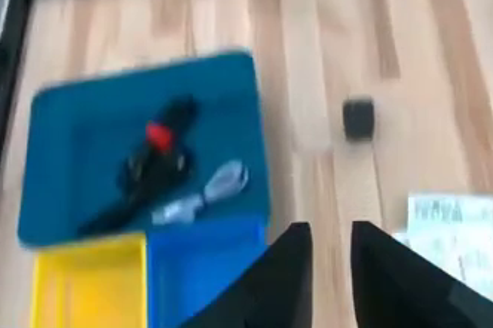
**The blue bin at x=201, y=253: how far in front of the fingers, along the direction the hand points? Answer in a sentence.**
Depth-wise, along the approach, the blue bin at x=201, y=253 lies in front of the fingers by 34.0 cm.

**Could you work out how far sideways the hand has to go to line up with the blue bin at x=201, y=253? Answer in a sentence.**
With respect to the gripper tips, the lateral displacement of the blue bin at x=201, y=253 is 10.5 cm left.

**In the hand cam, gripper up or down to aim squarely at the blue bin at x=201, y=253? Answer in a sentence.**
The gripper, to aim squarely at the blue bin at x=201, y=253, must move in the image down.

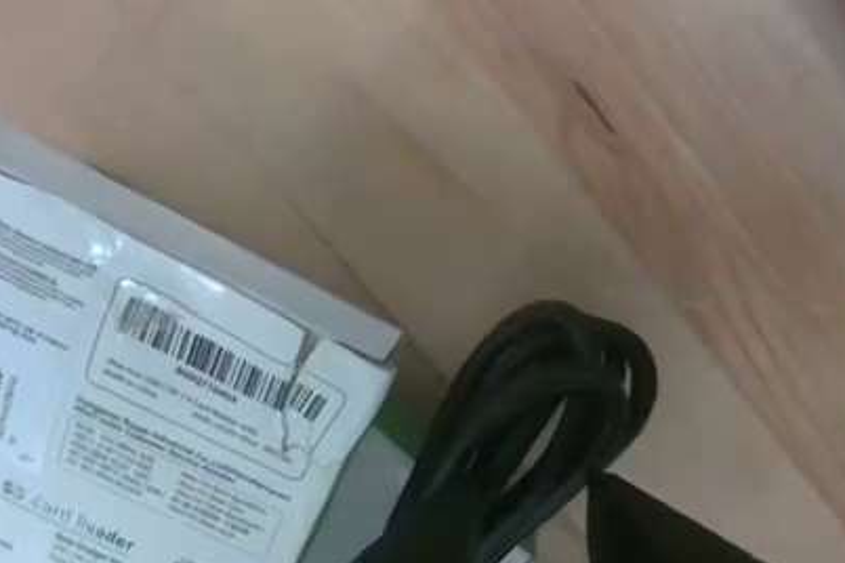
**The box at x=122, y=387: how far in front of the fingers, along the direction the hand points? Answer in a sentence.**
Depth-wise, along the approach, the box at x=122, y=387 lies in front of the fingers by 1.0 cm.

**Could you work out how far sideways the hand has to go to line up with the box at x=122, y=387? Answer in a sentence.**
With respect to the gripper tips, the lateral displacement of the box at x=122, y=387 is 6.8 cm left.

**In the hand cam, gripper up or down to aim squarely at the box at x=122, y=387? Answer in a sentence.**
The gripper, to aim squarely at the box at x=122, y=387, must move in the image up.

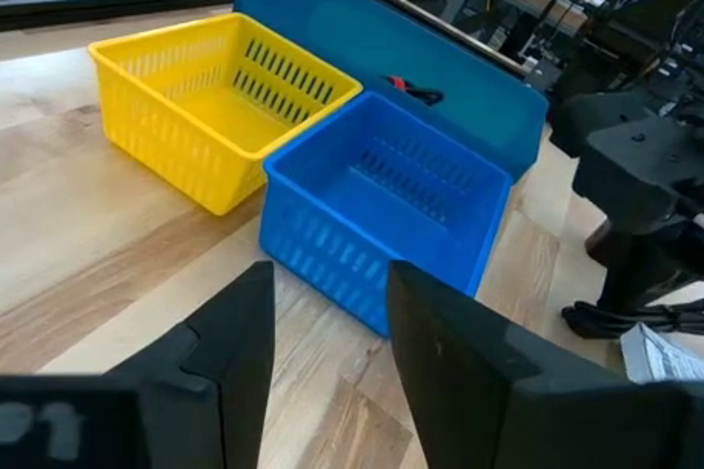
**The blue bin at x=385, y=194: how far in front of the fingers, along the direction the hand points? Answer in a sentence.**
Depth-wise, along the approach, the blue bin at x=385, y=194 lies in front of the fingers by 24.0 cm.

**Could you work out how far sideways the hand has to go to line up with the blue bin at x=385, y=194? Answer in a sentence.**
With respect to the gripper tips, the lateral displacement of the blue bin at x=385, y=194 is 5.6 cm right.

